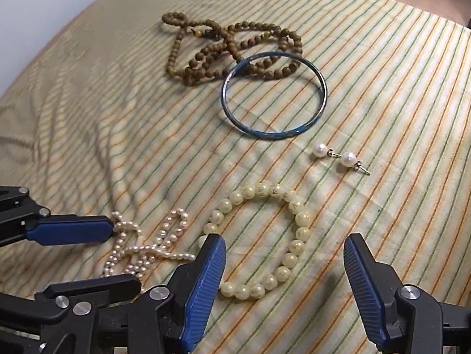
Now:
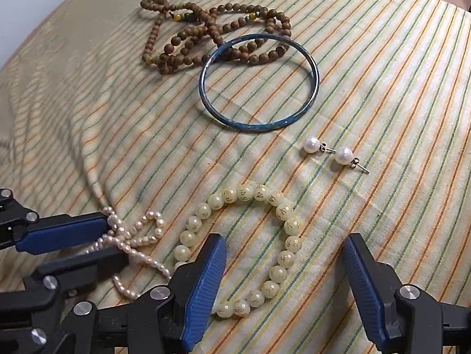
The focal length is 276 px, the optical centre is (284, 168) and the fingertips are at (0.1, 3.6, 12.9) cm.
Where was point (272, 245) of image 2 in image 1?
[285, 236]
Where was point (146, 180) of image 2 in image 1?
[173, 179]
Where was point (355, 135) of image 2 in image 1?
[358, 142]
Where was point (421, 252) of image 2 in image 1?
[416, 244]
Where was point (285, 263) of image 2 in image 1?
[295, 251]
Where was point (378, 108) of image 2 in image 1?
[379, 118]
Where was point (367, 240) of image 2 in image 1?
[369, 234]
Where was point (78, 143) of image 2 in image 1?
[106, 146]
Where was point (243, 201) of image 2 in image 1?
[260, 198]
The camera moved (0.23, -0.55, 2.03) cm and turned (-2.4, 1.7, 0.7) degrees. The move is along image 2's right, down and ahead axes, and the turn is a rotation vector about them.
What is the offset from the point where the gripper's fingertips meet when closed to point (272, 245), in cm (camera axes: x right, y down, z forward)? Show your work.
Match in image 1: (285, 236)
Lens distortion: small
Without the rotation = (285, 236) rotated by (2.4, -1.7, -0.7) degrees = (278, 224)
Disparity in y = 224 - 245 = -21 px
Pixels from centre = 224 - 168 = 56 px
Depth = (focal length · move down - pixels from centre · move ahead) / disparity = (276 · (-0.55) - 56 · 2.03) / (-21) = (-151.8 - 113.68) / (-21) = -265.48 / (-21) = 12.6 cm
Right of the camera = (x - centre x) · depth / focal length = (272 - 284) · 12.6 / 276 = -0.5 cm
Down from the camera = (y - centre y) · depth / focal length = (245 - 168) · 12.6 / 276 = 3.5 cm
Offset = (right, down, depth) - fingertips = (-0.5, 3.5, 12.6) - (0.1, 3.6, 12.9) = (-0.6, -0.1, -0.3) cm
Between the fingers? yes
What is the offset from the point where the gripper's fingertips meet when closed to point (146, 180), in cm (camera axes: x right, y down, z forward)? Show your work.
Match in image 1: (173, 179)
Lens distortion: too large to triangulate
Depth ≈ 13.8 cm
Right of the camera ≈ -7.6 cm
Down from the camera ≈ 0.6 cm
Offset = (right, down, depth) - fingertips = (-7.6, 0.6, 13.8) - (0.1, 3.6, 12.9) = (-7.7, -3.0, 0.9) cm
Between the fingers? no
